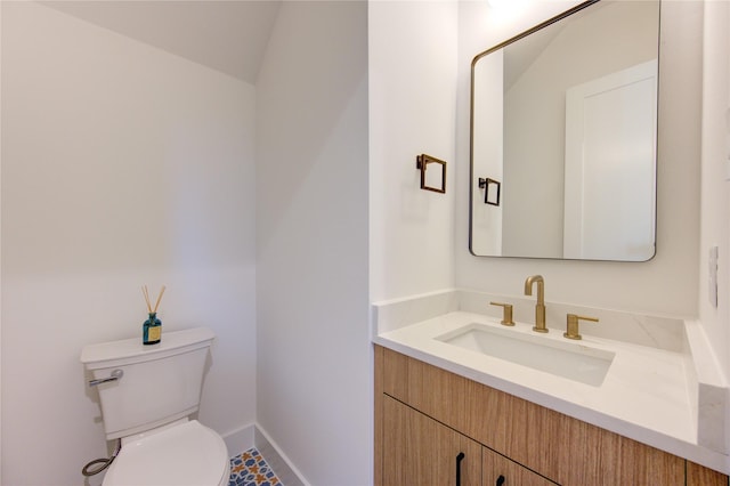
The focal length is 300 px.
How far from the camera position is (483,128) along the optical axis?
4.41ft

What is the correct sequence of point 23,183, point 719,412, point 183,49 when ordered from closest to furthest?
point 719,412, point 23,183, point 183,49

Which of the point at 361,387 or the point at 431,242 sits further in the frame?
the point at 431,242

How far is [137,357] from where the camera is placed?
120cm

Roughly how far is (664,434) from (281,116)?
1.69 meters

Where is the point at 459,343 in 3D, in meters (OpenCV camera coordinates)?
(0.36, 0.39, 1.13)

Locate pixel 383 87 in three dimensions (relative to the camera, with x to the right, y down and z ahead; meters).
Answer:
(0.07, -0.56, 1.06)

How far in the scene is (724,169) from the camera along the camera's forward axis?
55cm

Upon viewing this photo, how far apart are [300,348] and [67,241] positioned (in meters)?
1.07

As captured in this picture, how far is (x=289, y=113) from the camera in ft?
4.74

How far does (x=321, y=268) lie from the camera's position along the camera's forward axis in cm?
124

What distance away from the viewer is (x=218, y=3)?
1.42 meters

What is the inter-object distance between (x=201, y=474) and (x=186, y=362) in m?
0.48

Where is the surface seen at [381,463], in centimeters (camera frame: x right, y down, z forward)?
(6, 75, 101)

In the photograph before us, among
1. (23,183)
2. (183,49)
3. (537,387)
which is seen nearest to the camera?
(537,387)

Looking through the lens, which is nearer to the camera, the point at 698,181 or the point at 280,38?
the point at 698,181

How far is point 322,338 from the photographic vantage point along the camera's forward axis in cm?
123

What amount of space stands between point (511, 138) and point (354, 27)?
2.52 feet

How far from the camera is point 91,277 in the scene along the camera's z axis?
129 centimetres

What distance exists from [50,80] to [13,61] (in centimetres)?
10

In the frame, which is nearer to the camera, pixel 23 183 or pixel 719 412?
pixel 719 412

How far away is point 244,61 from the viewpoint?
5.34ft

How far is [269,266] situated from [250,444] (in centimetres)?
108
